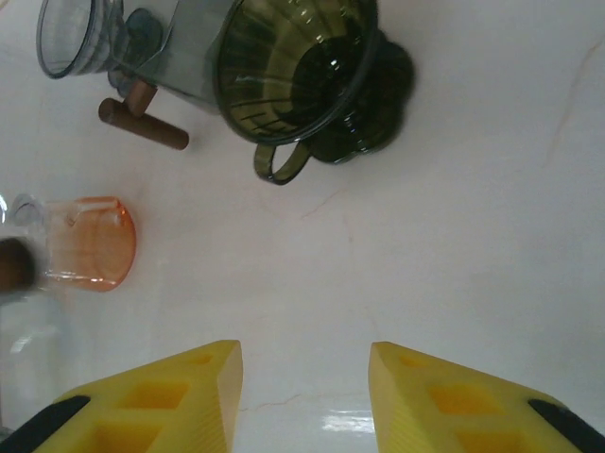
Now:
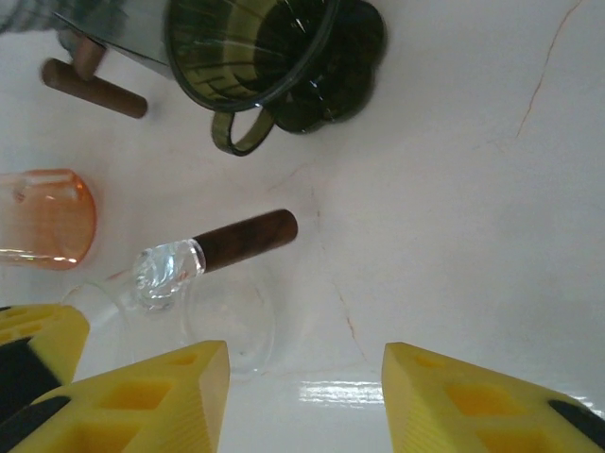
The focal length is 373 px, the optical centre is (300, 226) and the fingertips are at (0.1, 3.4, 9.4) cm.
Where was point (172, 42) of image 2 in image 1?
[220, 83]
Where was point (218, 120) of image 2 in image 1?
[261, 152]
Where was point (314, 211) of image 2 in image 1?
[346, 237]
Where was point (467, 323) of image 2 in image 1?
[500, 348]
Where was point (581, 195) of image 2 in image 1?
out of view
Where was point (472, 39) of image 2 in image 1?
[498, 73]
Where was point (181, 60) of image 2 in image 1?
[226, 99]
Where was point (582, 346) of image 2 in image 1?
out of view
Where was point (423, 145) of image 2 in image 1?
[452, 174]
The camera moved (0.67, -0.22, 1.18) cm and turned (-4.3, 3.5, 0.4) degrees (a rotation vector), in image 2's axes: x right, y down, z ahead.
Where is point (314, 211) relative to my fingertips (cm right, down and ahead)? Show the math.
In image 1: (346, 237)
Lens distortion: small
Without the rotation = (346, 237) rotated by (4.3, -3.5, -0.4) degrees = (323, 209)
Shift in x = 323 − 314 = 9 px, too small to triangulate
Depth ≈ 25.0 cm
Right of the camera = (x − centre x) × depth ÷ focal length = (314 − 300) × 25.0 ÷ 373 = 0.9 cm
Down from the camera = (y − centre y) × depth ÷ focal length = (211 − 226) × 25.0 ÷ 373 = -1.0 cm
From the fingertips = (right, down, depth) − fingertips = (0.9, -1.0, 25.0) − (0.1, 3.4, 9.4) = (0.8, -4.4, 15.6) cm
Between the fingers? no
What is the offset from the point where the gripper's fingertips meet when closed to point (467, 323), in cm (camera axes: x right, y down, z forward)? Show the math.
In image 1: (500, 348)
Lens distortion: small, but the parallax is too slight for a reliable depth
Depth ≈ 20.4 cm
Right of the camera = (x − centre x) × depth ÷ focal length = (467 − 300) × 20.4 ÷ 373 = 9.1 cm
Down from the camera = (y − centre y) × depth ÷ focal length = (323 − 226) × 20.4 ÷ 373 = 5.3 cm
From the fingertips = (right, down, depth) − fingertips = (9.1, 5.3, 20.4) − (0.1, 3.4, 9.4) = (9.0, 1.9, 11.0) cm
Between the fingers? no
